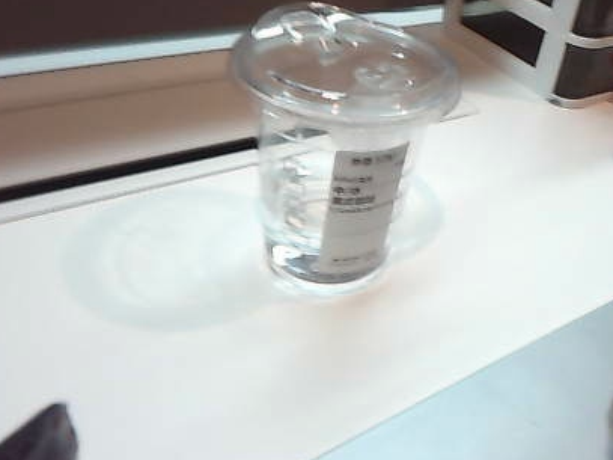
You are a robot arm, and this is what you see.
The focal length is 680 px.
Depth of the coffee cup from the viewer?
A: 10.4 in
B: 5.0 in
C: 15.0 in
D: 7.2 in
A
